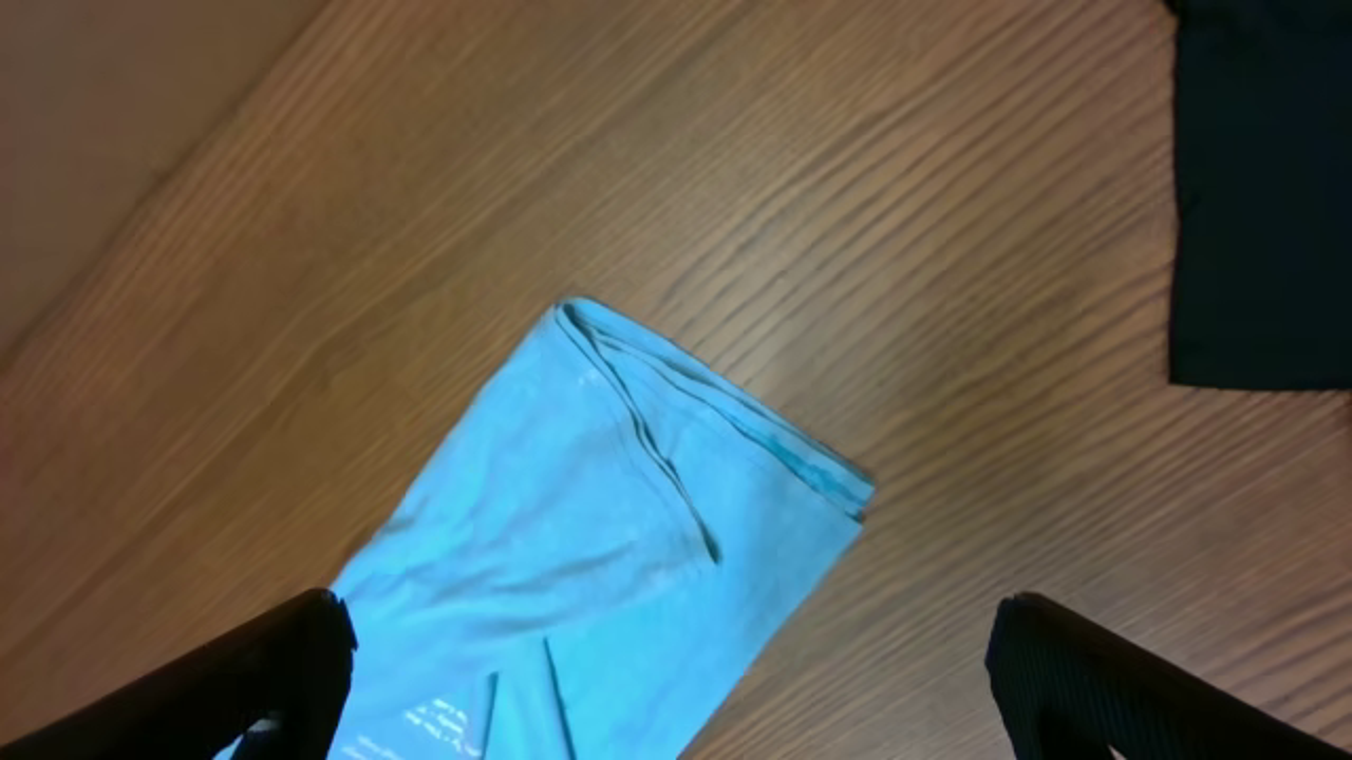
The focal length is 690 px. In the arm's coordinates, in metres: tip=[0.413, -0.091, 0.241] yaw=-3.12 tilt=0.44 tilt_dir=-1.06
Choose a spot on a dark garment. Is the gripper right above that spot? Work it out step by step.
Dark garment: pixel (1260, 338)
Spot straight below the gripper: (782, 428)
Error right in the picture ~ 0.197 m
Error up in the picture ~ 0.045 m
Picture right, in the arm's axes = (cos(yaw), sin(yaw)) = (cos(-3.12), sin(-3.12)) = (-1.000, -0.022)
Picture up, in the arm's axes = (-sin(yaw), cos(yaw)) = (0.022, -1.000)
Move = error right * picture right + error up * picture up = 0.197 * (-1.000, -0.022) + 0.045 * (0.022, -1.000) = (-0.196, -0.049) m
New position = tip + move = (0.413, -0.091) + (-0.196, -0.049) = (0.217, -0.140) m
Length of the move = sqrt((-0.196)**2 + (-0.049)**2) = 0.202 m
Lined up (within 0.02 m)? 0.202 >= 0.02, so no
